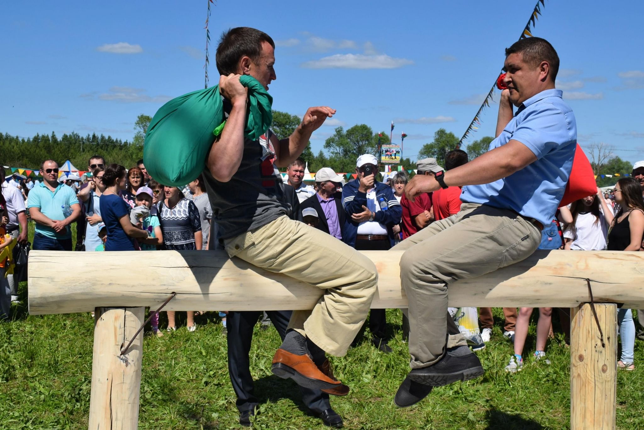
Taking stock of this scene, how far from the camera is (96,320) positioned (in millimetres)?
3090

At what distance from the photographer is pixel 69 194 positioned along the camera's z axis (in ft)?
25.5

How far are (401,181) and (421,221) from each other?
3.22 meters

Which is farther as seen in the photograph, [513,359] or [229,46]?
[513,359]

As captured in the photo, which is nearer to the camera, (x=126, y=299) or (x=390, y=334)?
(x=126, y=299)

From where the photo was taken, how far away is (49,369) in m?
5.30

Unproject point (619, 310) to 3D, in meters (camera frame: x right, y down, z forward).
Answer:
(3.19, 1.02, 5.86)

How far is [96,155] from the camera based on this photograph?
9430mm

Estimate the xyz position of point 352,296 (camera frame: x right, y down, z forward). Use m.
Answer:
(0.17, 0.46, 3.08)

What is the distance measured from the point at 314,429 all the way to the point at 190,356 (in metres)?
1.96

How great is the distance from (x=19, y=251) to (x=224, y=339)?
353 centimetres

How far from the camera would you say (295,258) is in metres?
2.99

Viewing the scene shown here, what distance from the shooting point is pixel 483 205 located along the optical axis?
127 inches

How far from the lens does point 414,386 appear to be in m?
3.32

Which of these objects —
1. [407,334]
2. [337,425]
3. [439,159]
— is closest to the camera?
[407,334]

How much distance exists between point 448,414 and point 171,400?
239 centimetres

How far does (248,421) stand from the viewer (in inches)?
174

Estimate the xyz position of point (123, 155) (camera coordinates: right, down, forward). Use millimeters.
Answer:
(-28959, -8745, 79562)

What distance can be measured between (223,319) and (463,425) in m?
3.55

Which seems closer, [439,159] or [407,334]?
[407,334]

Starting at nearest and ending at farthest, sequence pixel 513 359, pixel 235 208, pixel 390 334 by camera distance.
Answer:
pixel 235 208, pixel 513 359, pixel 390 334

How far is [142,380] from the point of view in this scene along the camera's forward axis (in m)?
5.04

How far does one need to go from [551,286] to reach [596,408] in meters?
0.76
